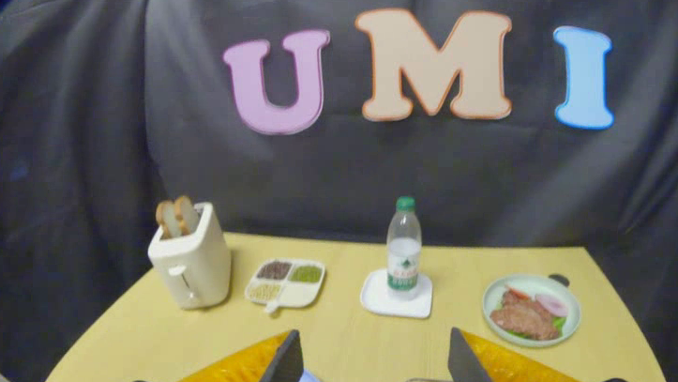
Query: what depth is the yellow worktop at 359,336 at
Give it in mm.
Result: Looks like 488 mm.
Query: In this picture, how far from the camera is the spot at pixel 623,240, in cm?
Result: The spot at pixel 623,240 sits about 57.9 cm away.
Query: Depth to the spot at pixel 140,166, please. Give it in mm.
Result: I'd say 937 mm.
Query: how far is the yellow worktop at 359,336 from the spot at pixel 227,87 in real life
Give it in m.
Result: They're about 0.775 m apart.
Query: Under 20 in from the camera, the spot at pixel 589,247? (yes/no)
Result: No
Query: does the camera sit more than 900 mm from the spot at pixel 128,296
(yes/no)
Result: No
